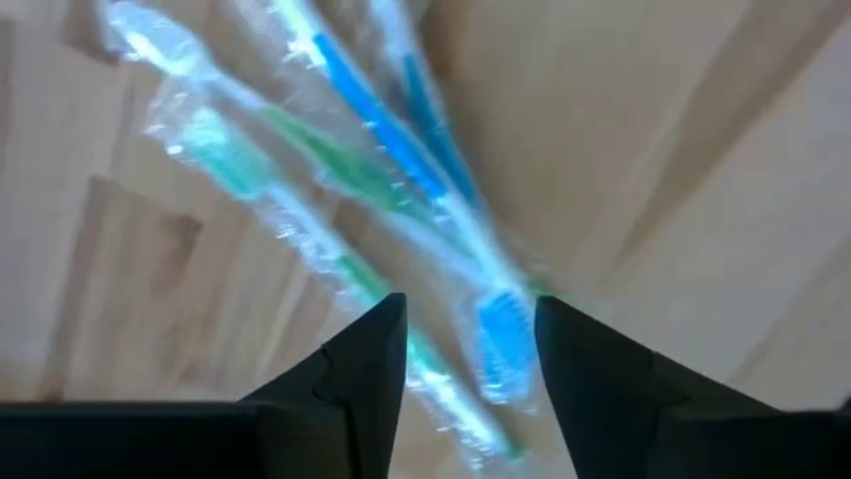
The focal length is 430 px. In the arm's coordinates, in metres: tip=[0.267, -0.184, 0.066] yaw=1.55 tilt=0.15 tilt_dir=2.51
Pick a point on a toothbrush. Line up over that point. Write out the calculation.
Toothbrush: pixel (208, 140)
Going straight down, the gripper lands at: (442, 260)
Offset right in the image ≈ -0.083 m
Offset up in the image ≈ 0.045 m
Image right, in the arm's axes = (cos(yaw), sin(yaw)) = (cos(1.55), sin(1.55)) = (0.021, 1.000)
Image up, in the arm's axes = (-sin(yaw), cos(yaw)) = (-1.000, 0.021)
Move = offset right · image right + offset up · image up = -0.083 · (0.021, 1.000) + 0.045 · (-1.000, 0.021) = (-0.047, -0.082) m
Target = tip + move = (0.267, -0.184) + (-0.047, -0.082) = (0.220, -0.266) m
Length of the move = √((-0.047)² + (-0.082)²) = 0.095 m
Lined up to begin with (within 0.02 m)? 0.095 ≥ 0.02, so no
